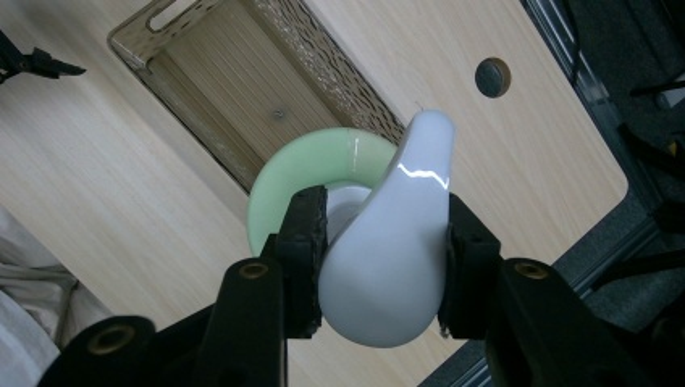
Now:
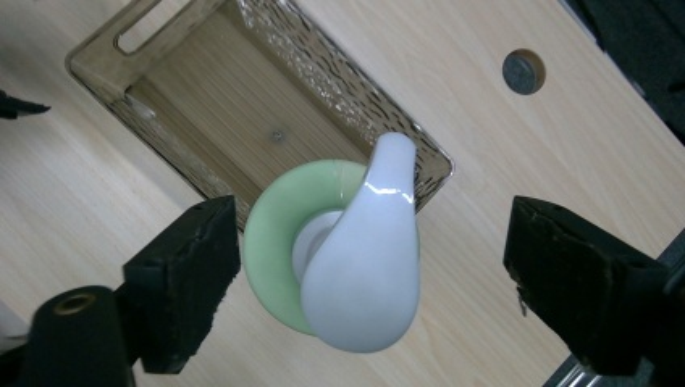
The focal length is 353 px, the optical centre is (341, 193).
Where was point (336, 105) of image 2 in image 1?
[331, 90]
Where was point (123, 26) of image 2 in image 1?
[156, 10]
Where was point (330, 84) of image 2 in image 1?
[328, 73]
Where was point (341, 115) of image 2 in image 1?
[334, 99]
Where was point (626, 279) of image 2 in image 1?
on the gripper
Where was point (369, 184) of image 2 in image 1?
moved
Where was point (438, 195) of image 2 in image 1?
hidden
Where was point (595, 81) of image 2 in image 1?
[550, 91]
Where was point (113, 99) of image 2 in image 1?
[138, 68]
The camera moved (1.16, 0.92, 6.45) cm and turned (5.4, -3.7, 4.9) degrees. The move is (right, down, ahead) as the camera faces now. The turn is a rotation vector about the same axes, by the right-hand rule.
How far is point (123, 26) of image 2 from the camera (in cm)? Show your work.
Match in image 1: (156, 10)
Lens distortion: small
Corrected for the turn = (156, 10) rotated by (-5.4, 3.7, -4.9) degrees = (178, 69)
Parallax in x = 178 − 123 = 55 px
Pixels from centre = 178 − 341 = -163 px
Depth = (focal length × move right − pixels from centre × move ahead) / parallax = (353 × 1.16 − (-163) × 6.45) / 55 = (409.48 − (-1051.35)) / 55 = 1460.83 / 55 = 26.6 cm
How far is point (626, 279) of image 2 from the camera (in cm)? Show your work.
Match in image 1: it moves with the camera, so can't triangulate
Depth ≈ 5.9 cm
